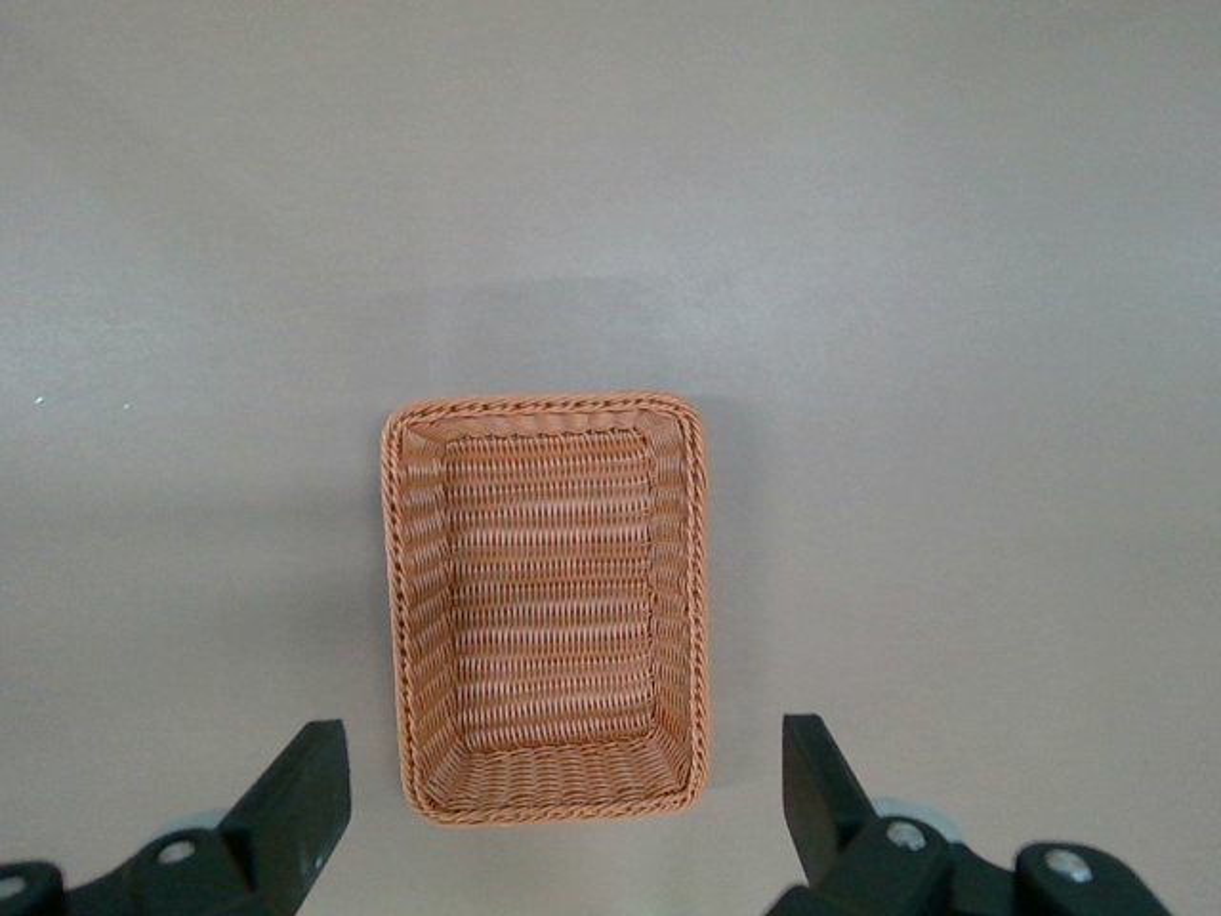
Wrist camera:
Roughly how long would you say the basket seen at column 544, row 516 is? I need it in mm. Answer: 340 mm
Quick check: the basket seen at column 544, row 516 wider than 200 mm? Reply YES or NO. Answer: YES
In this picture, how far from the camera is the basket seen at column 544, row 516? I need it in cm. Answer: 61.7 cm
